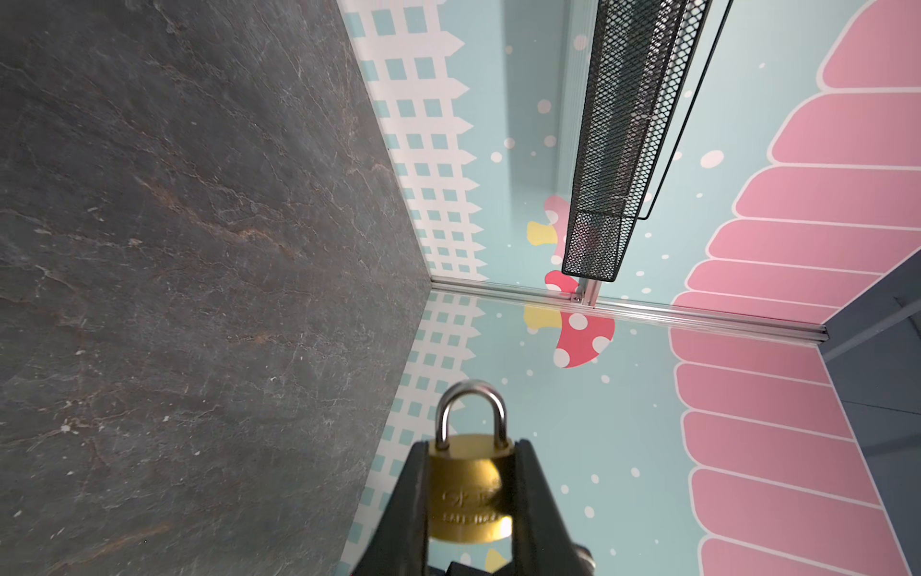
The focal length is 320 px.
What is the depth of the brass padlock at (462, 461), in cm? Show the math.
Physical span ≈ 2.2 cm
Opposite edges: (430, 461), (513, 461)
Span in pixels = 513 - 430 = 83 px
Depth = focal length × physical span / span in pixels = 320 × 2.2 / 83 = 8.5 cm
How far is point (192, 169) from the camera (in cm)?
28.0
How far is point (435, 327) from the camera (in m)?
0.891
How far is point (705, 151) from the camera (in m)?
0.516
